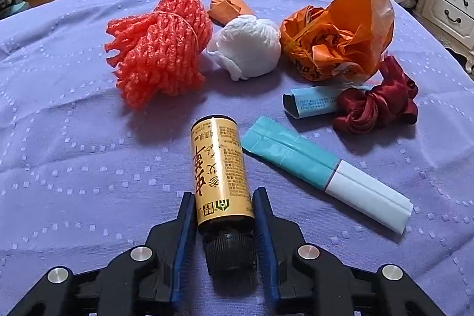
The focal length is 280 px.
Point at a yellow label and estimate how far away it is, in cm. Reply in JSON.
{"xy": [218, 169], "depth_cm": 11.3}
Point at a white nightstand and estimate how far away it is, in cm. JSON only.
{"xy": [451, 19], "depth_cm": 116.7}
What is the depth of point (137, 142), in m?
0.149
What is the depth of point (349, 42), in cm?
13.8
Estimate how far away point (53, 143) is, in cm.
14.8
